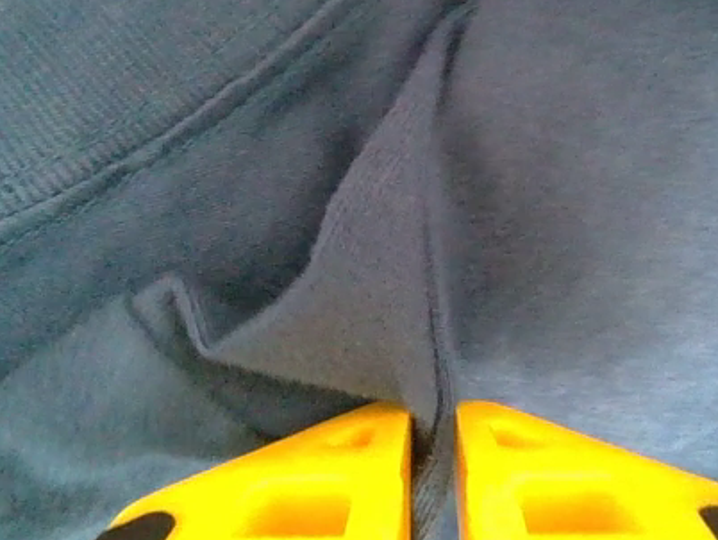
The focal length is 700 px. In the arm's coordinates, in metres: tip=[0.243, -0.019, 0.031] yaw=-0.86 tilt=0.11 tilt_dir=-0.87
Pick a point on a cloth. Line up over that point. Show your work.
Cloth: pixel (559, 81)
Where the gripper would land: (427, 388)
Gap right in the picture ≈ 0.019 m
Gap up in the picture ≈ 0.043 m
Picture right, in the arm's axes = (cos(yaw), sin(yaw)) = (cos(-0.86), sin(-0.86)) = (0.652, -0.758)
Picture up, in the arm's axes = (-sin(yaw), cos(yaw)) = (0.758, 0.652)
Move = gap right × picture right + gap up × picture up = 0.019 × (0.652, -0.758) + 0.043 × (0.758, 0.652) = (0.045, 0.014) m
New position = tip + move = (0.243, -0.019) + (0.045, 0.014) = (0.288, -0.005) m
Length of the move = √(0.045² + 0.014²) = 0.047 m
Lined up before the move (within 0.02 m)? 0.047 ≥ 0.02, so no
